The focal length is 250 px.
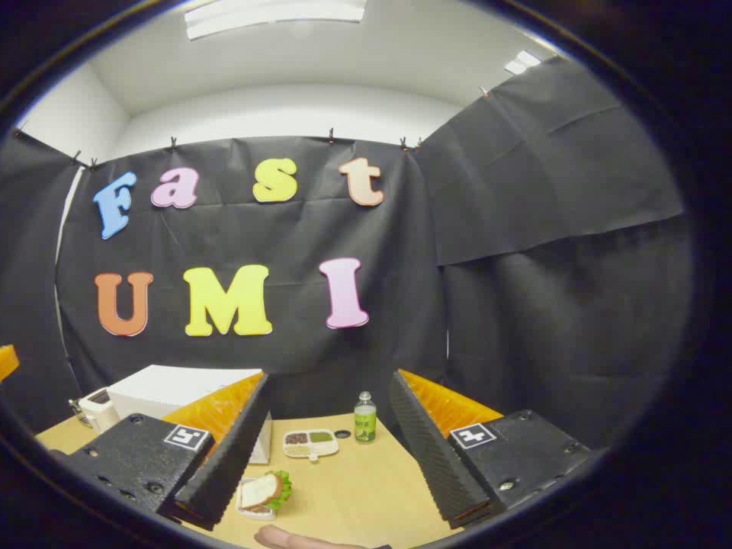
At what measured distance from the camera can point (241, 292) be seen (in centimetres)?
84.3

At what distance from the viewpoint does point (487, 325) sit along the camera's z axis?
81.4 cm

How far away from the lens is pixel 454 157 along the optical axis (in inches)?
36.84

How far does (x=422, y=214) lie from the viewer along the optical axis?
3.610 feet

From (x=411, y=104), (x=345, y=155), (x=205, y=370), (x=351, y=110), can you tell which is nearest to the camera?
(x=205, y=370)

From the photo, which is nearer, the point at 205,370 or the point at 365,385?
the point at 205,370

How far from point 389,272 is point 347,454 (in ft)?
2.62

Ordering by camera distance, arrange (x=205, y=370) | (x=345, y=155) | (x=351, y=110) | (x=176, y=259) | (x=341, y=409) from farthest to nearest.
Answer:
(x=351, y=110) > (x=345, y=155) > (x=341, y=409) > (x=176, y=259) > (x=205, y=370)

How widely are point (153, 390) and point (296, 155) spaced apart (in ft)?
3.90

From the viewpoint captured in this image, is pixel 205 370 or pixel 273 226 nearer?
pixel 205 370

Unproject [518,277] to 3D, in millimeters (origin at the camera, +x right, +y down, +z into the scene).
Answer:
(517, 6, 707)

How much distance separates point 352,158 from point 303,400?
49.91 inches

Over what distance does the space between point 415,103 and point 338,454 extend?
8.949 ft

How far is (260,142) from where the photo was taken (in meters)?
0.94

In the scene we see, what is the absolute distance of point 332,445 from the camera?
1.833 ft

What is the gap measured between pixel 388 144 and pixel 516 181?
0.76 m

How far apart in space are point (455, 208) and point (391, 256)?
37.1cm

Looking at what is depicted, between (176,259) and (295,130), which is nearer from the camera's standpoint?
(176,259)

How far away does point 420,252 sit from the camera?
1.06 metres

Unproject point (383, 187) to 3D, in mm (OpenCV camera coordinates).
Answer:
(93, -458, 1086)

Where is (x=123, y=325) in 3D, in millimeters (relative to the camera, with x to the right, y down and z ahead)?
(-968, 236, 601)

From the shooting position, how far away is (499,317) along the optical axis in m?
0.77

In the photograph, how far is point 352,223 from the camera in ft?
3.37
